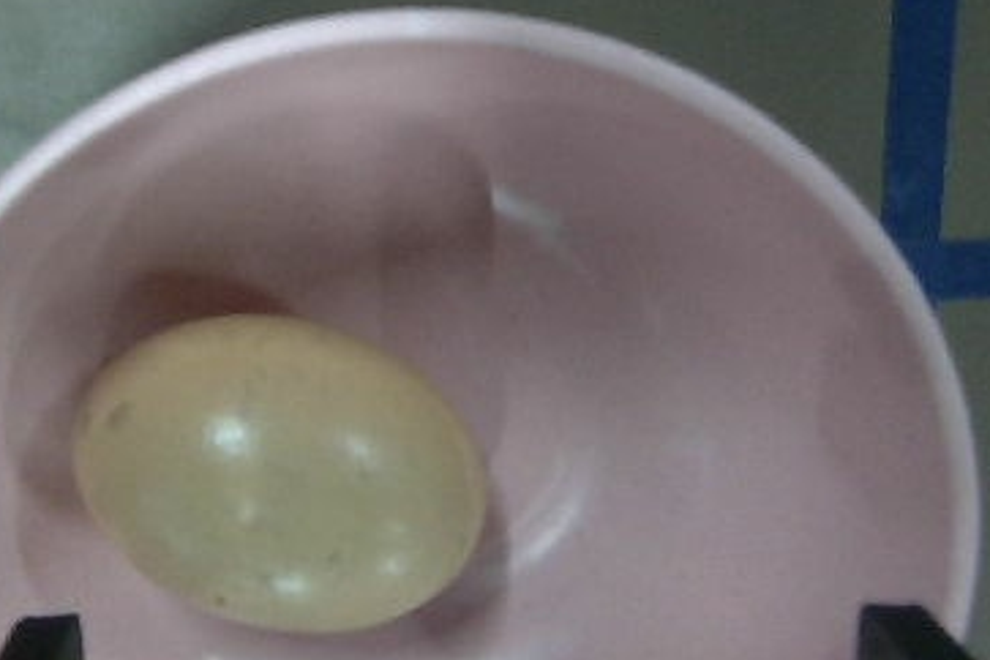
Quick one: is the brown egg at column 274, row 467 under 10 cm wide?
Yep.
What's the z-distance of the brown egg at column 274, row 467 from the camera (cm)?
Approximately 17.1 cm.
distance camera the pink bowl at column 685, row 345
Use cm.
Approximately 18.5 cm.
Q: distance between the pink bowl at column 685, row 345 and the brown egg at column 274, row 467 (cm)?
Approximately 6.3 cm.
